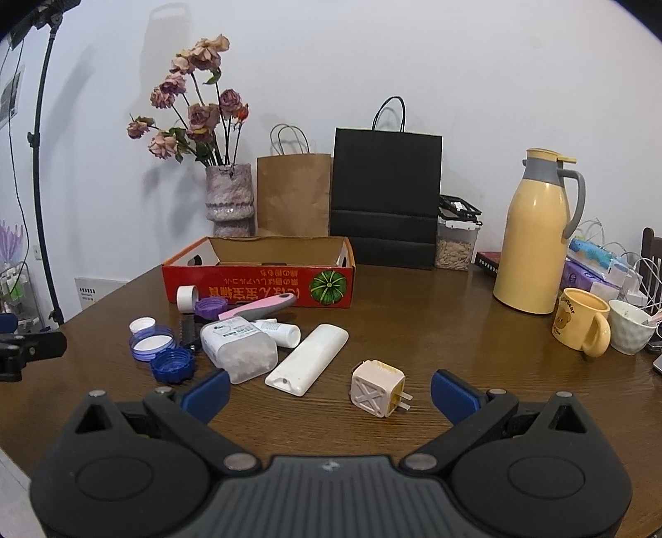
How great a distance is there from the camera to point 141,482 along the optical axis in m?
0.042

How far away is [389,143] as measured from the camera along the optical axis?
0.634m

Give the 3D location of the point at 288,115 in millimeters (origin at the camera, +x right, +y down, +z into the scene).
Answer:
(-120, -501, 729)

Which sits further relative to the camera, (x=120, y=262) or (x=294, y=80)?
(x=120, y=262)

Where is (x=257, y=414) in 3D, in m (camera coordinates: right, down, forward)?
(-0.072, 0.112, 0.278)

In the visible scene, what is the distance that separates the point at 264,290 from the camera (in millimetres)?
487

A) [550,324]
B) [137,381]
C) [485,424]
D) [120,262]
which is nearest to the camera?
[485,424]

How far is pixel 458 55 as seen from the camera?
1.931ft

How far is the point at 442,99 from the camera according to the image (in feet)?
2.143

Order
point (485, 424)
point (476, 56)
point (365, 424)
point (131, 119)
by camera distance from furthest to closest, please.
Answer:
point (131, 119) → point (476, 56) → point (365, 424) → point (485, 424)

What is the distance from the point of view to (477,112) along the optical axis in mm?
650

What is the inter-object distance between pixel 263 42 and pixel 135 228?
2.495ft

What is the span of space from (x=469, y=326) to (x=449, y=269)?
11.94 inches

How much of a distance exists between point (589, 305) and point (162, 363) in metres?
0.653

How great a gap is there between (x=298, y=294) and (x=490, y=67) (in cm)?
80.7

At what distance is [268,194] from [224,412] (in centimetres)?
63.6

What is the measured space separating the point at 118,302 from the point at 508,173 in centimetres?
99.4

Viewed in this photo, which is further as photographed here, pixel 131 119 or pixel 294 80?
pixel 131 119

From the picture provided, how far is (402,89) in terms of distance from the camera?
66.1 centimetres

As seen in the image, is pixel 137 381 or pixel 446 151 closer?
pixel 137 381

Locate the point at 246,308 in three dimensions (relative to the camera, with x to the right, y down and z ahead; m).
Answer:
(-0.115, 0.013, 0.406)

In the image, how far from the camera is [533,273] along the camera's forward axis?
480mm

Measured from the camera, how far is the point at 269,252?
0.692 metres
